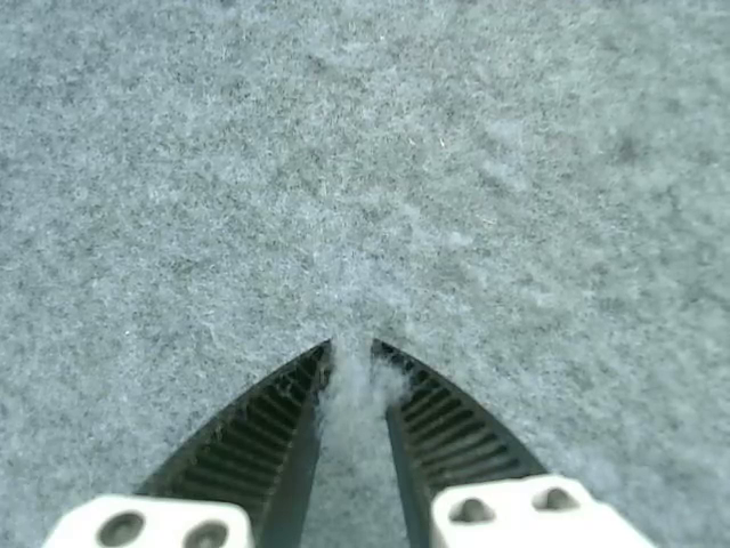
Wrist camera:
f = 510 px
Could you estimate how far the spot at pixel 301,333 is from the camera? A rough figure will do.
Answer:
147 millimetres
Where along the depth axis is the spot at pixel 396,57, counting from the camera? A rough figure will do.
Answer:
156 millimetres
Estimate the camera's range to the spot at pixel 227,112. A rough figure will do.
Answer:
162 millimetres
How far is the spot at pixel 250,230 located from the spot at pixel 581,110? A rough figure will do.
Answer:
100 millimetres
what is distance of the spot at pixel 581,110 to the camera
A rough figure will do.
Answer:
144 millimetres
Please tell me the depth of the spot at pixel 396,97 as seen from the camera. A rough figure will do.
Answer:
154 millimetres
